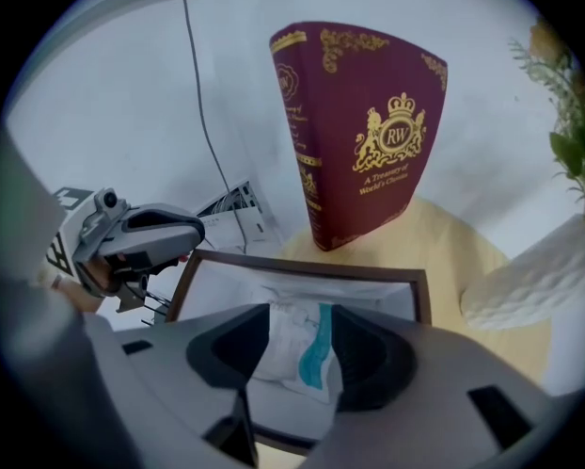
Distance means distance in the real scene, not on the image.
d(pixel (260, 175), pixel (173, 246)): 0.51 metres
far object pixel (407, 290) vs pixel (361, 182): pixel (361, 182)
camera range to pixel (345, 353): 0.08 metres
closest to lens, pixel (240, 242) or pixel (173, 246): pixel (173, 246)
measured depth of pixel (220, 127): 0.39 metres
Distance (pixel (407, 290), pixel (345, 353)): 0.06 metres
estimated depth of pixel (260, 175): 0.55 metres
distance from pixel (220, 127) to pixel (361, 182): 0.52 metres
